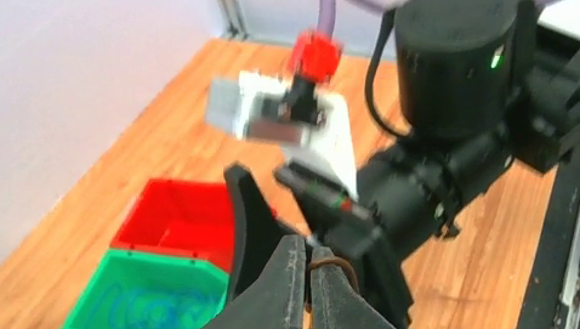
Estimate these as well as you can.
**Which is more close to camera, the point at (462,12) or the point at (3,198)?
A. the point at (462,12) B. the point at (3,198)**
A.

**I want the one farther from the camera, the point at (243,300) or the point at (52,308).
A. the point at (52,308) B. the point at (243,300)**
A.

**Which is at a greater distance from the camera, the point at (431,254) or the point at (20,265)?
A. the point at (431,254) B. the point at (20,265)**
B.

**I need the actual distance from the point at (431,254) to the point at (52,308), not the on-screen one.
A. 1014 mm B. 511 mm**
B.

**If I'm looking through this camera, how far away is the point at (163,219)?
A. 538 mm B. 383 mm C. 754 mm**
C.

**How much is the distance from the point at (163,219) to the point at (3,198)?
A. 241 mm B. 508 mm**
A.

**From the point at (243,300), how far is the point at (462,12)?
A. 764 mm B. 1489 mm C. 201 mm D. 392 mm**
C.

